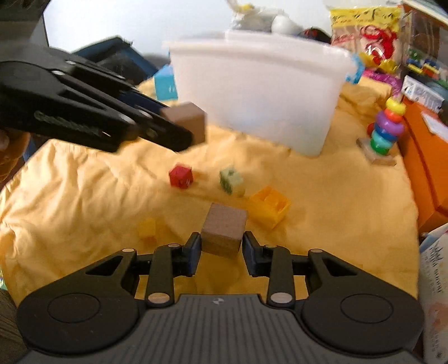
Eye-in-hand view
Prompt: Which is at a greater distance from the camera, the bin or the orange brick? Tell me briefly.
Response: The bin is more distant.

Prompt: How far is the red cube at (181,176) from where the picture was taken? Tell me briefly.
Response: The camera is 8.7 inches from the red cube at (181,176).

Prompt: Give the depth of the small yellow block at (147,228) relative to the camera. Tell me briefly.
Response: The small yellow block at (147,228) sits about 7.2 inches away.

Prompt: Range to the darker wooden cube at (224,233)? Tell me briefly.
Response: Somewhere near 5.2 inches.

Prompt: Looking at the picture, what's the actual width of the darker wooden cube at (224,233)? Tell me briefly.
Response: The darker wooden cube at (224,233): about 1.1 inches.

Prompt: Give your best guess for how wide the red cube at (181,176) is. Tell me briefly.
Response: I'd say 1.0 inches.

